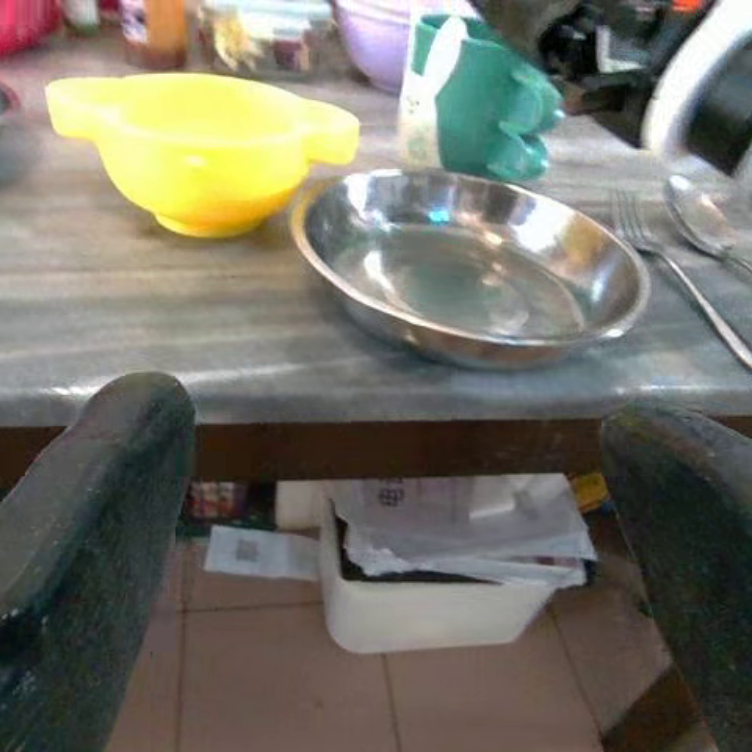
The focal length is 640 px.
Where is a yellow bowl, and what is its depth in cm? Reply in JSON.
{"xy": [210, 152], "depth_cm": 27.6}
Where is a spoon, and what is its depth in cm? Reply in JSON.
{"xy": [704, 226], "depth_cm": 38.6}
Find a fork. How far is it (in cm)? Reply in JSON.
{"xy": [627, 207], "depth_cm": 42.5}
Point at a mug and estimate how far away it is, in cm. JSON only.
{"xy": [478, 105], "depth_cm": 33.9}
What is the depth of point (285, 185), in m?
0.31
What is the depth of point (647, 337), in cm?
30.2
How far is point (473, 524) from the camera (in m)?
0.79
